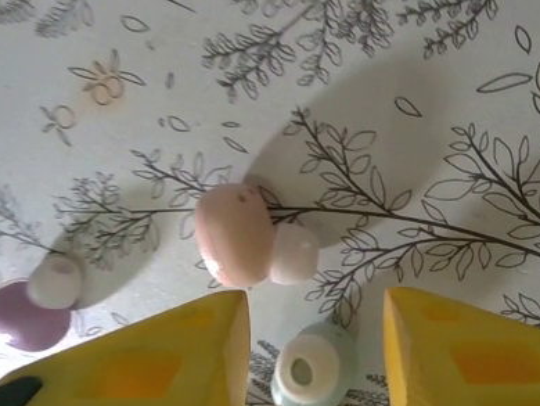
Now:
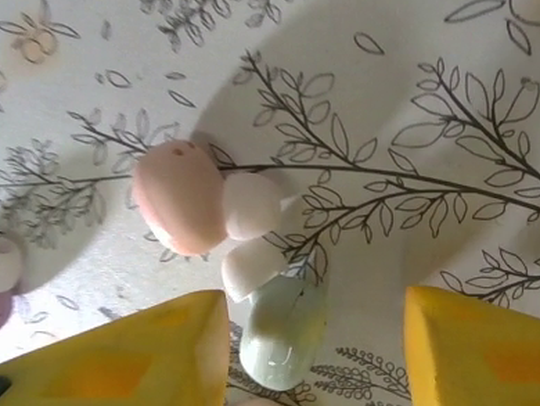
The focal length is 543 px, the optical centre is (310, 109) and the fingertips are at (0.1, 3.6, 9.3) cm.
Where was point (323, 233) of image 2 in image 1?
[358, 271]
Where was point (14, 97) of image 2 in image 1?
[82, 134]
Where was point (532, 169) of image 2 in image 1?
out of view
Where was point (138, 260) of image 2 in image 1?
[187, 285]
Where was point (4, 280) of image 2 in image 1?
[65, 297]
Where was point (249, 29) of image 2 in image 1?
[300, 88]
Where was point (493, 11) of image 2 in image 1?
[521, 85]
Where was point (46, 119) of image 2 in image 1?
[110, 155]
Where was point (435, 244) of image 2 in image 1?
[460, 286]
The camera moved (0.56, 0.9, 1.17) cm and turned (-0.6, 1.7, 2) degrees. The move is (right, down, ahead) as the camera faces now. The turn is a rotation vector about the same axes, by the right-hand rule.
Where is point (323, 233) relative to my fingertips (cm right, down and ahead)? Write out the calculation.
Same point in image 1: (358, 271)
Lens distortion: small
Without the rotation = (358, 271) rotated by (0.6, -1.7, -2) degrees = (347, 263)
Shift in y = 263 − 233 = 30 px
Pixels from centre = 263 − 109 = 154 px
Depth = (focal length × move down − pixels from centre × move ahead) ÷ shift = (543 × 0.9 − 154 × 1.17) ÷ 30 = (488.7 − 180.18) ÷ 30 = 308.52 ÷ 30 = 10.3 cm
Right of the camera = (x − centre x) × depth ÷ focal length = (323 − 310) × 10.3 ÷ 543 = 0.2 cm
Down from the camera = (y − centre y) × depth ÷ focal length = (233 − 109) × 10.3 ÷ 543 = 2.4 cm
Offset = (right, down, depth) − fingertips = (0.2, 2.4, 10.3) − (0.1, 3.6, 9.3) = (0.1, -1.2, 1.0) cm
Between the fingers? maybe
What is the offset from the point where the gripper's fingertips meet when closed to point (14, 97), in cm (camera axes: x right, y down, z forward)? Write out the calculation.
Same point in image 1: (82, 134)
Lens distortion: small
Without the rotation = (82, 134) rotated by (0.6, -1.7, -2) degrees = (64, 137)
Shift in x = 64 − 14 = 50 px
Pixels from centre = 64 − 310 = -246 px
Depth = (focal length × move right − pixels from centre × move ahead) ÷ shift = (543 × 0.56 − (-246) × 1.17) ÷ 50 = (304.08 − (-287.82)) ÷ 50 = 591.9 ÷ 50 = 11.8 cm
Right of the camera = (x − centre x) × depth ÷ focal length = (14 − 310) × 11.8 ÷ 543 = -6.4 cm
Down from the camera = (y − centre y) × depth ÷ focal length = (97 − 109) × 11.8 ÷ 543 = -0.3 cm
Offset = (right, down, depth) − fingertips = (-6.4, -0.3, 11.8) − (0.1, 3.6, 9.3) = (-6.5, -3.9, 2.5) cm
Between the fingers? no
